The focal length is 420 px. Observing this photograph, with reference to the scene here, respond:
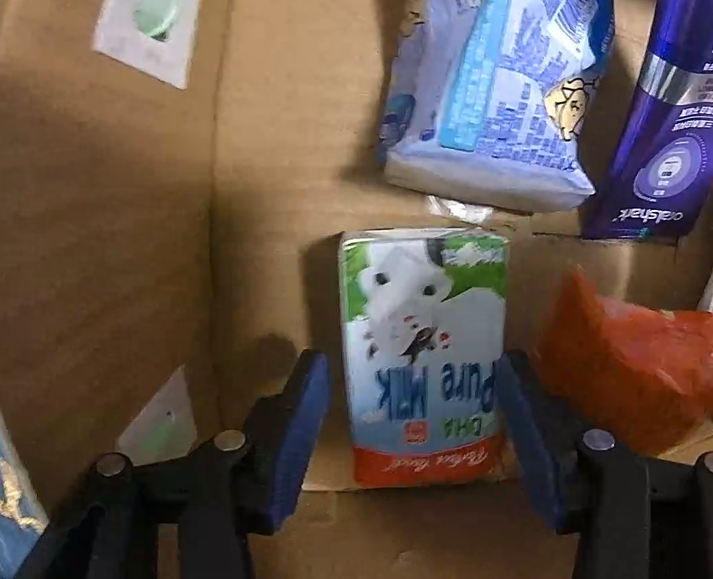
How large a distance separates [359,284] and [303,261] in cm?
4.0

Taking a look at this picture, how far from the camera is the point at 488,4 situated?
0.077 meters

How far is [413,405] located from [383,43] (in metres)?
0.110

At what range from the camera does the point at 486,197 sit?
116 millimetres

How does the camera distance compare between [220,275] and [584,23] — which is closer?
[584,23]

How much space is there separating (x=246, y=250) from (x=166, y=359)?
0.045 metres

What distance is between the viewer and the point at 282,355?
0.483 feet

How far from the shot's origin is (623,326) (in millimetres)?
90

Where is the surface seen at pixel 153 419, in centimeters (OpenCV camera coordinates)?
(-5.7, 3.7, 10.5)

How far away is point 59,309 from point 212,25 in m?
0.095

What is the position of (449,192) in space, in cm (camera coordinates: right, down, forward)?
(2.6, -2.8, 11.6)

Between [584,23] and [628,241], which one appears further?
[628,241]

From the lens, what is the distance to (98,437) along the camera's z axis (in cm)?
7.8

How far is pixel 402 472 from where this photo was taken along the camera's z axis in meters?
0.122

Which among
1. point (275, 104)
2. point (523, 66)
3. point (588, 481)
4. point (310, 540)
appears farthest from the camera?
point (310, 540)

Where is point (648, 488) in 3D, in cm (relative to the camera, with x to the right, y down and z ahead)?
(4.8, 3.6, 5.4)

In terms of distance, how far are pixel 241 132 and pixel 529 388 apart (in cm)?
11.2

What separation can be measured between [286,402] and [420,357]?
37 mm

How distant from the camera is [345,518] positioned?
0.156m

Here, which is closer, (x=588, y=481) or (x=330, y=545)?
(x=588, y=481)

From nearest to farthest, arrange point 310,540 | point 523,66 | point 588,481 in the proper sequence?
point 588,481
point 523,66
point 310,540

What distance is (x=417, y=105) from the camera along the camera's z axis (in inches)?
3.54

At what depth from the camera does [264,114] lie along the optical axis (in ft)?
0.407
